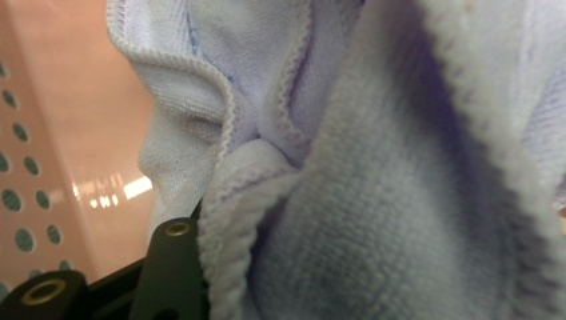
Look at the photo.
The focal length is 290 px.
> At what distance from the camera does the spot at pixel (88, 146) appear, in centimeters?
14.3 cm.
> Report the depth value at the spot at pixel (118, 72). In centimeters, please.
15.1 cm.
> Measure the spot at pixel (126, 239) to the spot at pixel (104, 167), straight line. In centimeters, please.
3.7 cm.
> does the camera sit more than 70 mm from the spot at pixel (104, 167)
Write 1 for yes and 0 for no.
1
